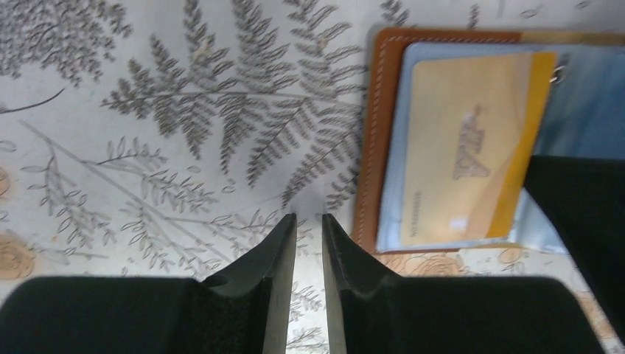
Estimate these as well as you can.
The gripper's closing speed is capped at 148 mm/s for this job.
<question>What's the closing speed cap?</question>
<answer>The closing speed is capped at 148 mm/s.</answer>
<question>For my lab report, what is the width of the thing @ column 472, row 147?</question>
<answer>~2.1 inches.</answer>
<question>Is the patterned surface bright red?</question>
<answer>No, it is pale with grey leaf prints.</answer>
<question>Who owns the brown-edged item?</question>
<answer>Can't tell from the photo.</answer>
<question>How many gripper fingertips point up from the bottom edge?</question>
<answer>Two gripper fingertips are visible there.</answer>
